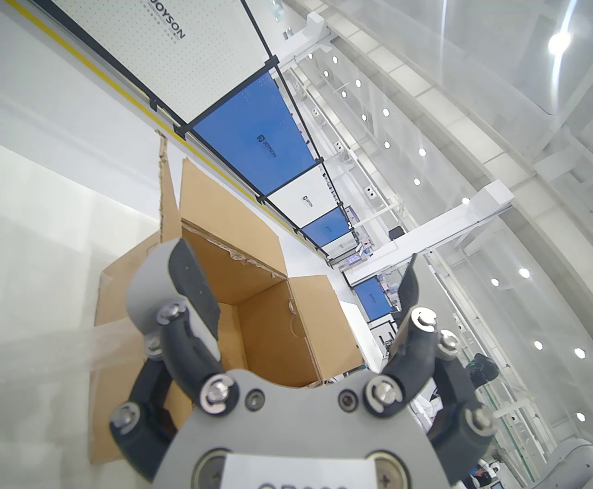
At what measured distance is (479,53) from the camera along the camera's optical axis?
12.893ft

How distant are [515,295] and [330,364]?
7.728 meters

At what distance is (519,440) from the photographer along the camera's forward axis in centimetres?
512.6

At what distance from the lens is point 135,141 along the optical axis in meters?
1.547

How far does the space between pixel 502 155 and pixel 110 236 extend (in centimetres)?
665.3

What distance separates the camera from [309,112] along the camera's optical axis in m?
7.128

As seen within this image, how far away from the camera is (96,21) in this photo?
131.2cm

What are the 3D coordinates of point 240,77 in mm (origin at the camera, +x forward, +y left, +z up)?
(1959, 572, 1526)

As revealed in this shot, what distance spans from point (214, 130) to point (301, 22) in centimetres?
674.2

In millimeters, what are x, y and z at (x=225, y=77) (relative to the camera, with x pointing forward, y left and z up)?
(1911, 692, 1497)

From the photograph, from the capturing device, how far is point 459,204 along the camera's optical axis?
228.64 inches

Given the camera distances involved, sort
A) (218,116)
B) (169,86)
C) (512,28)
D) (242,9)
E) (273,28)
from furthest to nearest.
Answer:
(273,28)
(512,28)
(218,116)
(169,86)
(242,9)

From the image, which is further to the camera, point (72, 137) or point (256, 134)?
point (256, 134)

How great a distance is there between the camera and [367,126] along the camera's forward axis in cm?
740.7

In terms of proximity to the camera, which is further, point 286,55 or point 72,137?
point 286,55

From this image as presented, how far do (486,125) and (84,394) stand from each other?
272.89 inches

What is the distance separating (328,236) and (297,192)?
5.825 ft

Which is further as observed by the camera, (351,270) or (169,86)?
(351,270)

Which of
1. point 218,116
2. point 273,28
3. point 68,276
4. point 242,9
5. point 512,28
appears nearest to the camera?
point 68,276

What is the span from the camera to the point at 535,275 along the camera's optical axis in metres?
4.724

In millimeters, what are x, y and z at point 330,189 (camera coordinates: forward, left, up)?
(3725, -469, 920)

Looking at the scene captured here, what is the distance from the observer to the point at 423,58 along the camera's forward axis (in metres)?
5.100

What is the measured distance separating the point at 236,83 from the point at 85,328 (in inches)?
93.38
